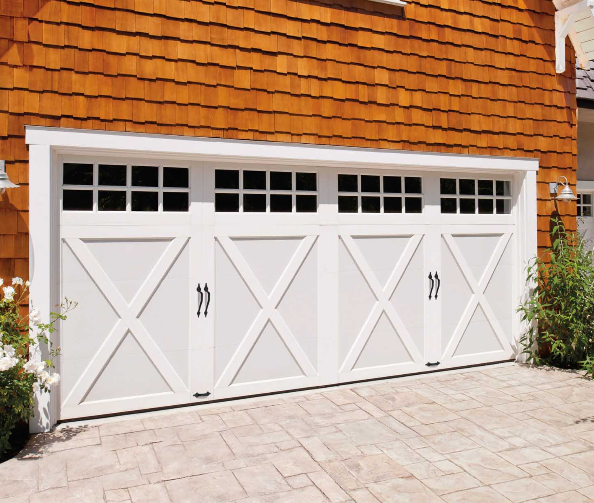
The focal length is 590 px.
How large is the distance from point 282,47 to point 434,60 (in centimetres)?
168

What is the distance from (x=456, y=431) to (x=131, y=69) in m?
3.79

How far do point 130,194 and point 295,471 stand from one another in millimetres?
2580

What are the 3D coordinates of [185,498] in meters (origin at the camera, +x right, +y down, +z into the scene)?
(-0.64, 1.42, 3.44)

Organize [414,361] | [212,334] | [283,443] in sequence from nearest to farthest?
[283,443]
[212,334]
[414,361]

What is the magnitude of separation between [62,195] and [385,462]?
315 cm

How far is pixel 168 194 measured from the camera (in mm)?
5069

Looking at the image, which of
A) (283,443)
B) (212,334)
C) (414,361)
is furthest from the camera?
(414,361)

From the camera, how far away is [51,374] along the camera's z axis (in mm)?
4381

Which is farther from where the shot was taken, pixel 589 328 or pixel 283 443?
pixel 589 328

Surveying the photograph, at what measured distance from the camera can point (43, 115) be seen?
14.9ft

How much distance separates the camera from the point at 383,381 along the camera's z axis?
5855mm

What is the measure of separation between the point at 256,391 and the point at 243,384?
130 millimetres

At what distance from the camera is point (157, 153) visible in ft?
16.0

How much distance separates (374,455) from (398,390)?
1.62 metres

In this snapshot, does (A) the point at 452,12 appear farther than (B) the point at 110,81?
Yes

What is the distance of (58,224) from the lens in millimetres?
4700

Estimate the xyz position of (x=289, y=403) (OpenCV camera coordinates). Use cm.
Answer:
(-6, 133, 519)

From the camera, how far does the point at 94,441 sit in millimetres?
4342

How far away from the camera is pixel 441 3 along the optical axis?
6.04 meters

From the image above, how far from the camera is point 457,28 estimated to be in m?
6.14

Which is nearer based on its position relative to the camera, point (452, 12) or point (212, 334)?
point (212, 334)

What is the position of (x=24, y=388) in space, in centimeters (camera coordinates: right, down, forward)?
(-183, 92, 406)
